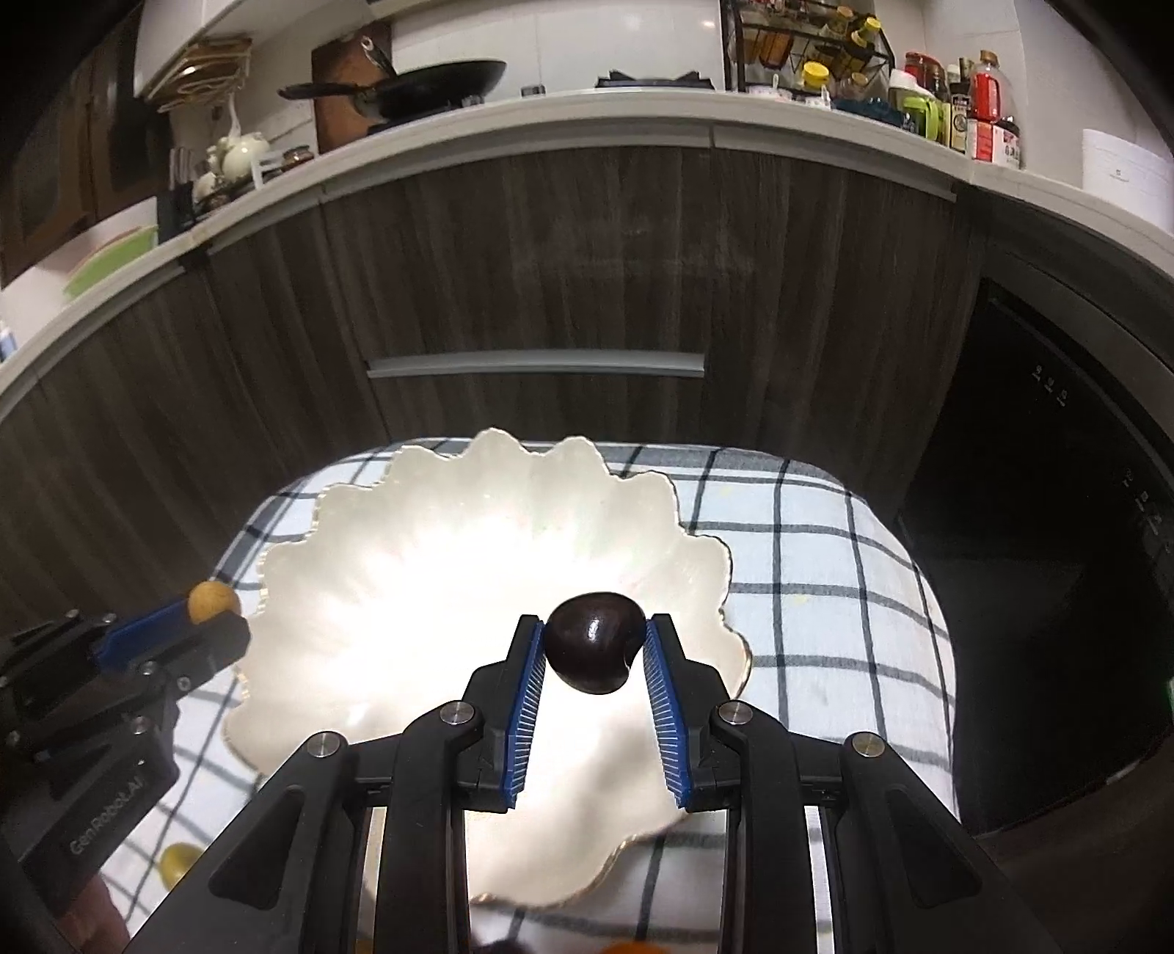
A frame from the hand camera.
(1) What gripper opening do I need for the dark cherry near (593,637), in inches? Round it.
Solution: It's about 1 inch across.
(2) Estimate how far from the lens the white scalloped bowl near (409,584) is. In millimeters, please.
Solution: That's 288 millimeters.
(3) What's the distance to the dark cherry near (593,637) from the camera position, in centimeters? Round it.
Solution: Maybe 10 centimeters.
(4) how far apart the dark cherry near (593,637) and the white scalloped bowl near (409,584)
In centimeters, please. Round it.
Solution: About 22 centimeters apart.
